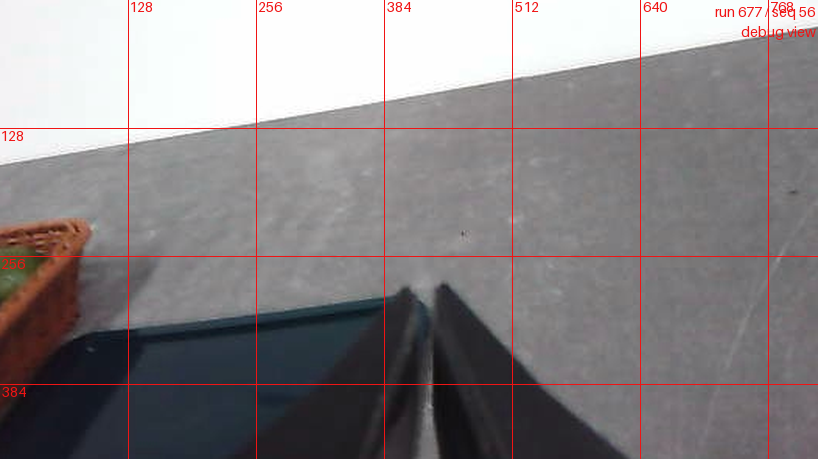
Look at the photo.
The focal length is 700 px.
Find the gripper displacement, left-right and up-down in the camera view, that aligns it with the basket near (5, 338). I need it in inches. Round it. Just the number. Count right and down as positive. -10, 8
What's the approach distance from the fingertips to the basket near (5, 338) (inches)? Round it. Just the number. 10
